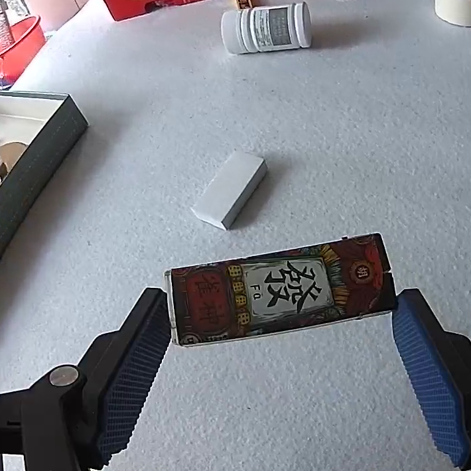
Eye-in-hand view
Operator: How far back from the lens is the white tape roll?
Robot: approx. 11.7 in
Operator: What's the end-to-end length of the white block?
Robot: approx. 2.1 in
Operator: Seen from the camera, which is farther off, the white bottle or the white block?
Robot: the white bottle
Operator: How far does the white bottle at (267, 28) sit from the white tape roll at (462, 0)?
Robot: approx. 6.6 in
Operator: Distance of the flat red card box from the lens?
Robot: approx. 4.5 in
